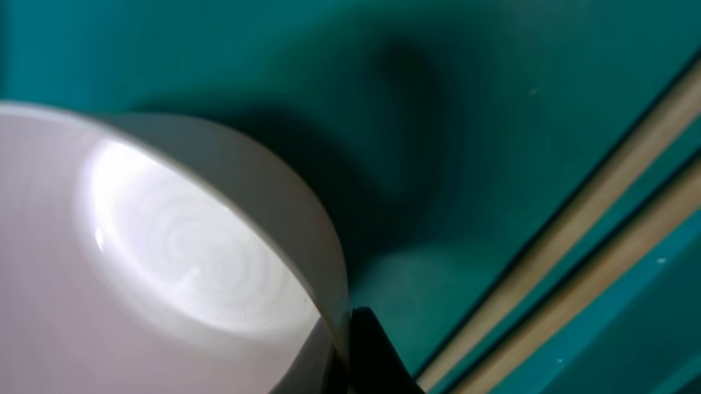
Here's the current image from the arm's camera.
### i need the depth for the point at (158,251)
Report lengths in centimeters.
11.7cm.

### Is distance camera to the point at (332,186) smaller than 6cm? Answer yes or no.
No.

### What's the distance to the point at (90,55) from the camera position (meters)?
0.109m.

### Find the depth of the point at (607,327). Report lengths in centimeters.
10.6cm.

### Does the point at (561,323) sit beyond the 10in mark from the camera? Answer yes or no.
No.

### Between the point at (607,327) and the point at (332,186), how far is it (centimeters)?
9.3cm.

